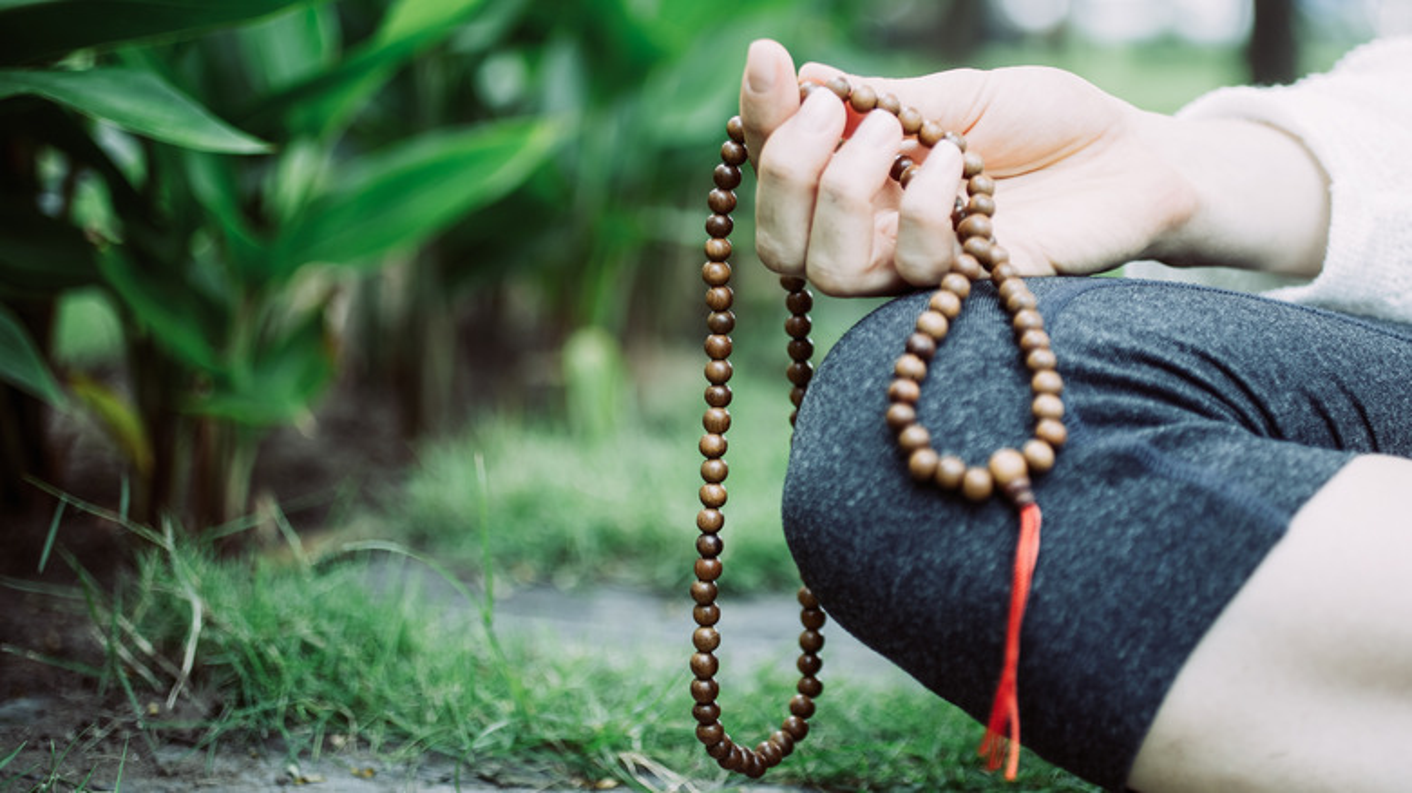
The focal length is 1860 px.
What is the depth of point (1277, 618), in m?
0.503
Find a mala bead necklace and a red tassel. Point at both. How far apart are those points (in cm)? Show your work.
Mala bead necklace: pixel (898, 420), depth ~ 52.8 cm
Red tassel: pixel (1009, 676), depth ~ 50.8 cm
Difference in the image plane ~ 7.5 cm
Depth difference = 52.8 - 50.8 = 2.0 cm
Total distance = sqrt(difference in the image plane**2 + depth difference**2) = sqrt(7.5**2 + 2.0**2) = 7.8 cm
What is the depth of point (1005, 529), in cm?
51.6
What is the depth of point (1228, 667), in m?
0.505
